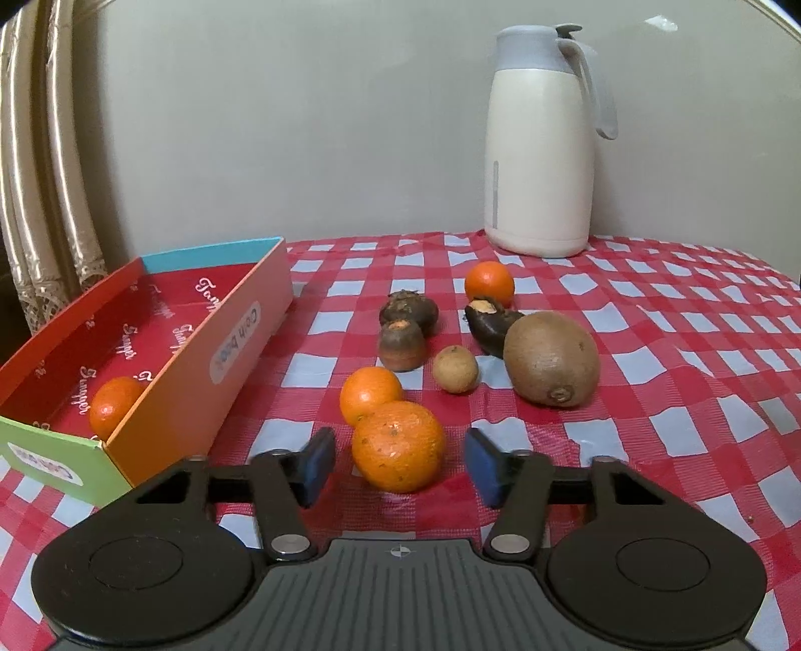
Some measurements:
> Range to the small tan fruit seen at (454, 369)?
It's 200 mm away.
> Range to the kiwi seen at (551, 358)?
It's 175 mm away.
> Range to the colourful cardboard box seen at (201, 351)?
It's 170 mm away.
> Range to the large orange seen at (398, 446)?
It's 141 mm away.
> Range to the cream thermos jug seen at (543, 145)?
It's 323 mm away.
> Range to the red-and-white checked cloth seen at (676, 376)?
It's 192 mm away.
